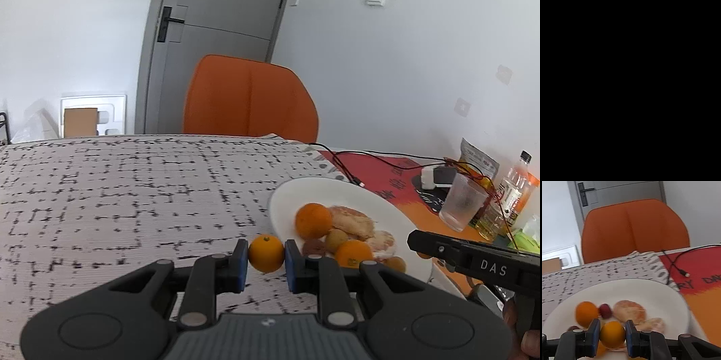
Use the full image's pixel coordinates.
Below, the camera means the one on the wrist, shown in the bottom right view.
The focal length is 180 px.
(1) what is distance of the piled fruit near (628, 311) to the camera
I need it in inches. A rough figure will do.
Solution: About 10 inches.
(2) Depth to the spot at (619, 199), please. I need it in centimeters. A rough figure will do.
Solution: Roughly 159 centimeters.
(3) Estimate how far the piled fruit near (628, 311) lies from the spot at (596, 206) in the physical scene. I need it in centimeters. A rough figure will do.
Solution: That's roughly 152 centimeters.
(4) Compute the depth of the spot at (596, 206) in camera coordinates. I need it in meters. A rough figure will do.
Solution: Its depth is about 1.58 meters.
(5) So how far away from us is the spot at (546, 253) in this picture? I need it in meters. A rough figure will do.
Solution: 1.65 meters.
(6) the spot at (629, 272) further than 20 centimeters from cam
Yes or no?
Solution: Yes.
